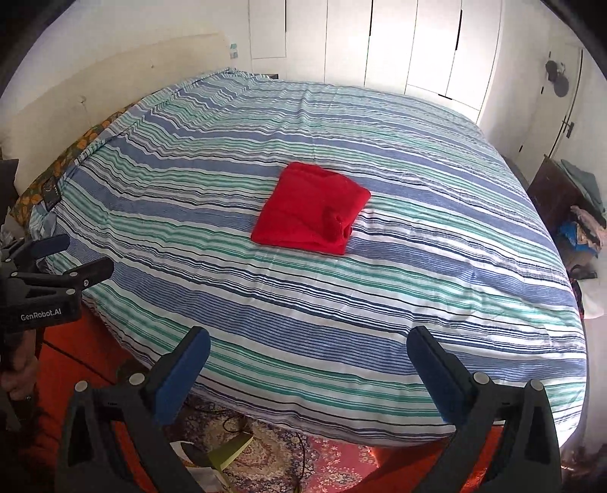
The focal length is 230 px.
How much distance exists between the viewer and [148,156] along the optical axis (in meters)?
0.632

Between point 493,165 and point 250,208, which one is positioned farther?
point 493,165

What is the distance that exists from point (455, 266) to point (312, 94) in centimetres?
120.6

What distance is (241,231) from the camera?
0.450 metres

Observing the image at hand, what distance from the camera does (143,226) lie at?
46.5 centimetres

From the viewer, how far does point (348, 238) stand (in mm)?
409

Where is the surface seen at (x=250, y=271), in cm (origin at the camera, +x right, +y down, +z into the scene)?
(-9.4, 1.7, 38.9)

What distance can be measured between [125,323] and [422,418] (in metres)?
0.490

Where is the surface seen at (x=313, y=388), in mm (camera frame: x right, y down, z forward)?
(9, 161, 267)

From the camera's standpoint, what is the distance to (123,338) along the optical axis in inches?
11.92

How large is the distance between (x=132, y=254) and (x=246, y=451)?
2.158ft

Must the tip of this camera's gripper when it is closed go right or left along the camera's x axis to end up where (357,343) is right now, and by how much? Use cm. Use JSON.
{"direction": "right", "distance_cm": 7.1}

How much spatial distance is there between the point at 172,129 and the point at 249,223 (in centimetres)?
68.1

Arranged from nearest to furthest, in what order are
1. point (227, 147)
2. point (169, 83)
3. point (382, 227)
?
point (382, 227) → point (227, 147) → point (169, 83)

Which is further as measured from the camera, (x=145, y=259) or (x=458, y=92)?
(x=458, y=92)

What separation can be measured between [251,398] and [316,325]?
5.45 inches

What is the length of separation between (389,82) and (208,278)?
226.9cm

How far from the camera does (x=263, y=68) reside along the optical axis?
68.93 inches

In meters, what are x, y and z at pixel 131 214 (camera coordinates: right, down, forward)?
(-0.476, -0.127, 0.495)

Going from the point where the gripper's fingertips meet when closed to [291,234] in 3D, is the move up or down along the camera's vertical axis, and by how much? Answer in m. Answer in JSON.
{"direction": "up", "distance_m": 0.085}

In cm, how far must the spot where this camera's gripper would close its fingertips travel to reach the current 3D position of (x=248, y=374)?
20.3

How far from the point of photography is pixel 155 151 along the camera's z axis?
25.65 inches

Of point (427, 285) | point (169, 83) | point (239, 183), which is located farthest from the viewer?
point (169, 83)

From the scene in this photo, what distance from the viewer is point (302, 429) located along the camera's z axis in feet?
0.865

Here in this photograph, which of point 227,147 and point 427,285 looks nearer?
point 427,285

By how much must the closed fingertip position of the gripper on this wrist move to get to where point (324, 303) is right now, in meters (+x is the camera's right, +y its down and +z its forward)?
(0.026, 0.029, 0.223)

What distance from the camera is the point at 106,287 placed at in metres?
0.339
